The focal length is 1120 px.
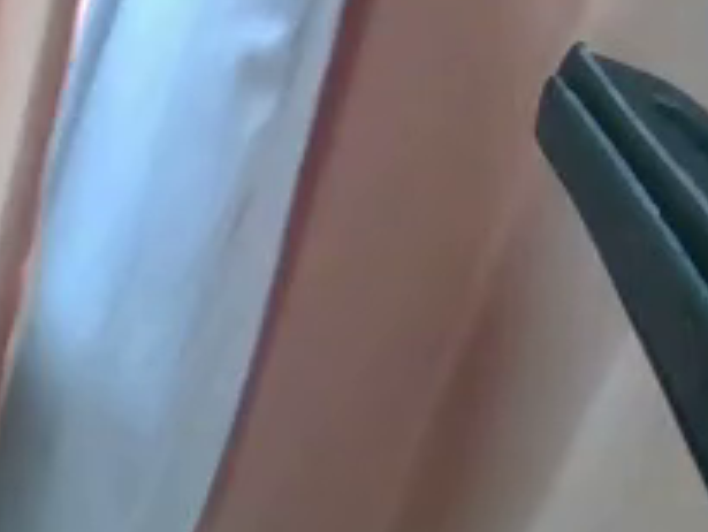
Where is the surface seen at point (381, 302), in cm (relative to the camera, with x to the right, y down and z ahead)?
(1.2, 2.0, 65.0)

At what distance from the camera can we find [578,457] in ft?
2.066

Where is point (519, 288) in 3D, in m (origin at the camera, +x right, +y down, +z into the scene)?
(0.079, 0.010, 0.610)

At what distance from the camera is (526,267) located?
604 millimetres

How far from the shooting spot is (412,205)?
24.30 inches

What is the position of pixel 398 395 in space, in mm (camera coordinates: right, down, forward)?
(21, 72, 668)

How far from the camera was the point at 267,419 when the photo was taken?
2.378ft

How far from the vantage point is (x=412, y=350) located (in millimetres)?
652

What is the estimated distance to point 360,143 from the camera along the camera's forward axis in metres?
0.616

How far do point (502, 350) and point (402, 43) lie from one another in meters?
0.169

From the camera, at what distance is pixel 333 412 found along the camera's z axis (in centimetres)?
69.7

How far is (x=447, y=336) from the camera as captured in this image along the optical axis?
2.096 feet

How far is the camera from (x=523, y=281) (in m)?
0.607
